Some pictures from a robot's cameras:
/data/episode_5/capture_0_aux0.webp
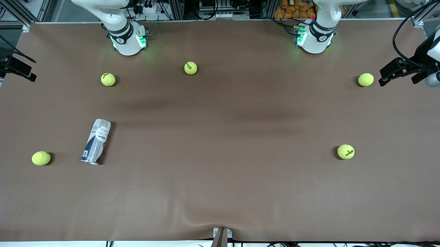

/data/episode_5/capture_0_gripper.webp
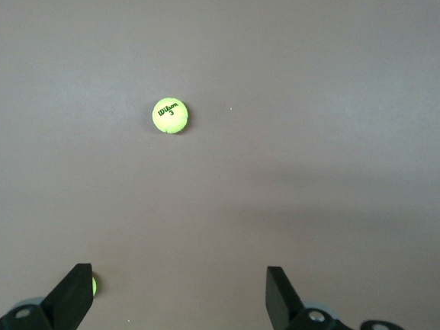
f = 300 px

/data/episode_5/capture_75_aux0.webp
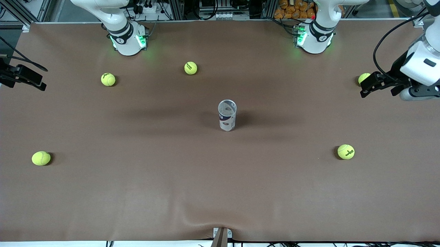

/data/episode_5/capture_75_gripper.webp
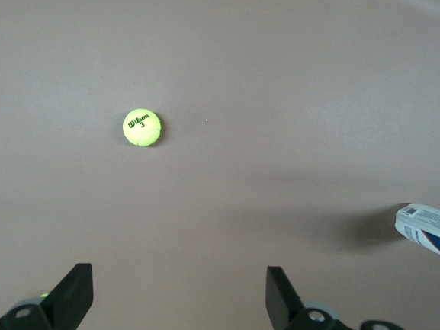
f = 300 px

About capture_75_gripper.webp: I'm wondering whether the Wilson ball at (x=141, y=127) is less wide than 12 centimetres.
Yes
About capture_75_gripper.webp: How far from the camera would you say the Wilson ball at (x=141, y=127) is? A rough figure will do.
Close to 52 centimetres.
